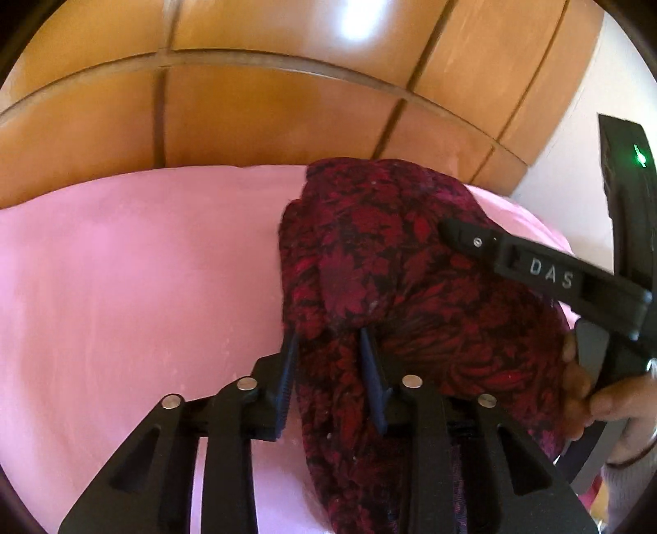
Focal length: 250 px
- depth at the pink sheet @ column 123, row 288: 5.9 in
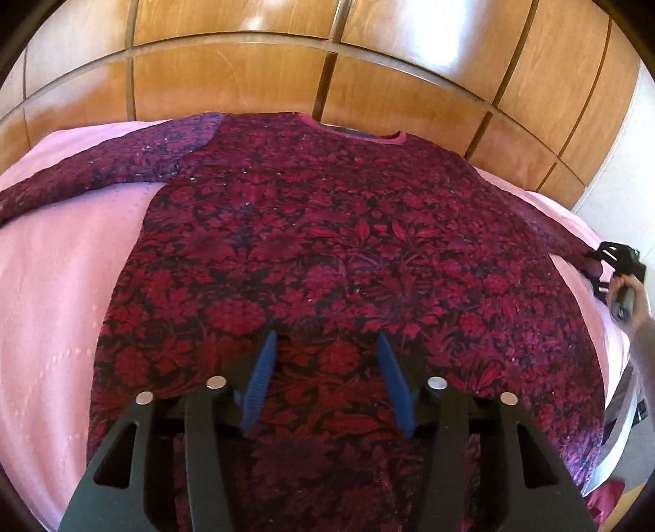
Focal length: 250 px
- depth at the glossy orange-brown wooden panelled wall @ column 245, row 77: 12.5 in
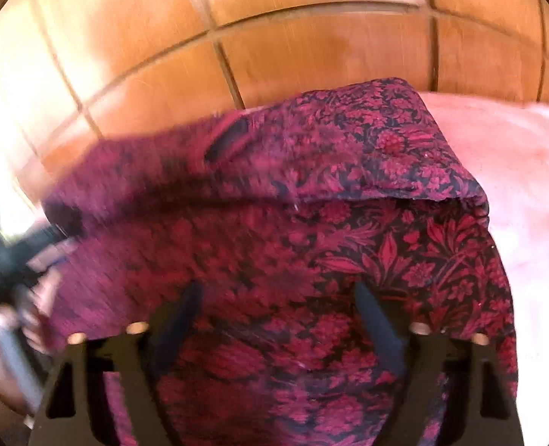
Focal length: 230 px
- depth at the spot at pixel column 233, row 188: 6.6 in
